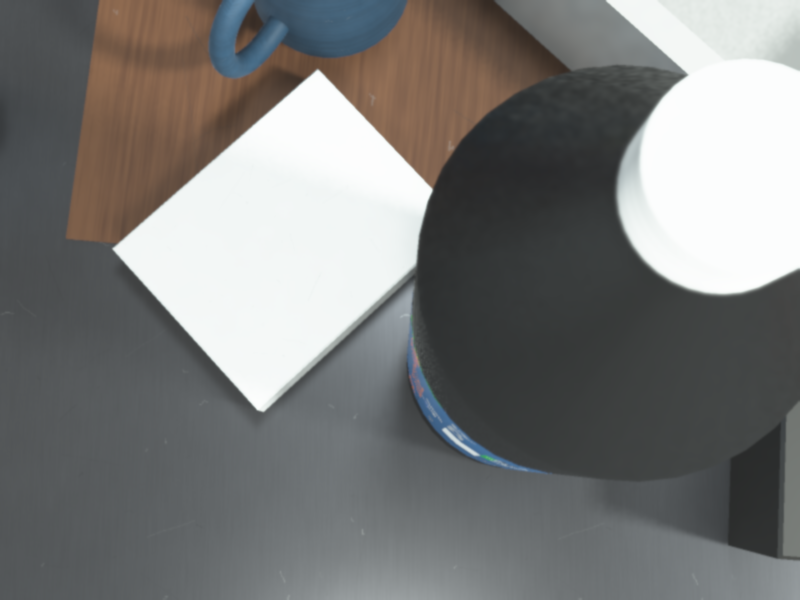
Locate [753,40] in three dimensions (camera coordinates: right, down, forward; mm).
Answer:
(156, -114, 470)

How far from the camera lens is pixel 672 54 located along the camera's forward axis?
39.4 cm

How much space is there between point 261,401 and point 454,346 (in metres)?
0.228

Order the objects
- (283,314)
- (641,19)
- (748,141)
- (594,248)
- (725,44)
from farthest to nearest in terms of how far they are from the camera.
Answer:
1. (725,44)
2. (283,314)
3. (641,19)
4. (594,248)
5. (748,141)

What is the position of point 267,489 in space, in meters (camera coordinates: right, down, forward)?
(-0.055, 0.079, 0.445)

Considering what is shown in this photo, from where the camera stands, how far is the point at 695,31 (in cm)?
47.0

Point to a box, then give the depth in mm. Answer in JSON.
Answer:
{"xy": [284, 240], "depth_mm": 439}

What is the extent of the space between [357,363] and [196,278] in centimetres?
7.6

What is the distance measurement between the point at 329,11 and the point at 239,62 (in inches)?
1.62

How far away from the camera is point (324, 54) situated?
467mm

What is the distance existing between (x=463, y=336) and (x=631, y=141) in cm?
6.1

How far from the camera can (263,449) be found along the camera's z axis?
0.447 meters

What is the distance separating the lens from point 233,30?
39.8cm

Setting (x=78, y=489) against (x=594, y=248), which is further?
(x=78, y=489)

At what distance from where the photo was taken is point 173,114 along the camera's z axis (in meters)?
0.467

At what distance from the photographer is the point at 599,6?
15.91 inches

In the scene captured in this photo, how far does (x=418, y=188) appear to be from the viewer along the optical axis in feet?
1.450

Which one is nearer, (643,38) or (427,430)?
(643,38)
